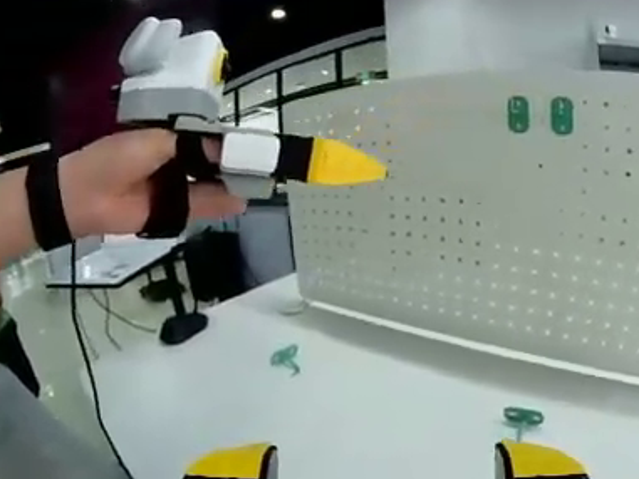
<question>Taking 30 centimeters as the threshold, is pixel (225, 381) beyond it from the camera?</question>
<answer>Yes.</answer>
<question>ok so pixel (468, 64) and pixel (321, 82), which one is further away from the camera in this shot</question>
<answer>The more distant is pixel (321, 82).</answer>
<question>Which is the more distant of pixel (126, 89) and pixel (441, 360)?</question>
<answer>Pixel (441, 360) is further away.</answer>
